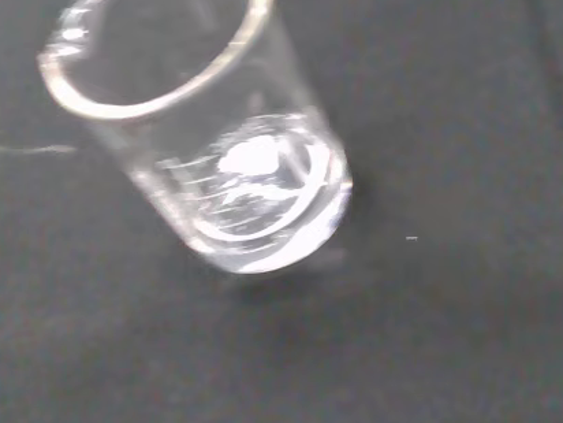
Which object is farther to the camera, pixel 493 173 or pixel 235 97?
pixel 493 173

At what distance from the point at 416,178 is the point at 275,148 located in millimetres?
59

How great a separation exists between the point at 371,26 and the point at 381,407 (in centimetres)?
16.3

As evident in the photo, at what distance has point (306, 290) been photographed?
0.940 ft

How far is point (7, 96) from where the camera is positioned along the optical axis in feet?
1.316

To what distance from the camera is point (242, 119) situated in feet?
0.815

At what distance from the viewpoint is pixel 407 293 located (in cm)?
27.3

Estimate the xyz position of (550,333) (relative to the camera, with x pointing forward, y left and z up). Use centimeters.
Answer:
(25.0, -8.1, -3.7)

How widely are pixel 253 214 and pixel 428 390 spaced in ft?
0.259

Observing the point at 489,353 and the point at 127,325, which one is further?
the point at 127,325

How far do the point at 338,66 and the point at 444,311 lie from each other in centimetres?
12.1

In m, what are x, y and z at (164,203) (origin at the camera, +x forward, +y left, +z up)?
(0.273, 0.038, 0.003)

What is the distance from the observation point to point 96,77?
27.4 centimetres

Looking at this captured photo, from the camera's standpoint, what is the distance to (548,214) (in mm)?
271

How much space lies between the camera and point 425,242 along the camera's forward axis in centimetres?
28.1

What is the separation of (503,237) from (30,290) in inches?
7.09

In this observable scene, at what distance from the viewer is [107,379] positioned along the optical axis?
0.296 m

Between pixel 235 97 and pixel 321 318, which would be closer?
pixel 235 97

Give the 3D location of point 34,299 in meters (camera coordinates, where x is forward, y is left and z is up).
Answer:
(0.328, 0.093, -0.033)

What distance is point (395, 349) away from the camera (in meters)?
0.264

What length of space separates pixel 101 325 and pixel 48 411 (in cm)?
3.3
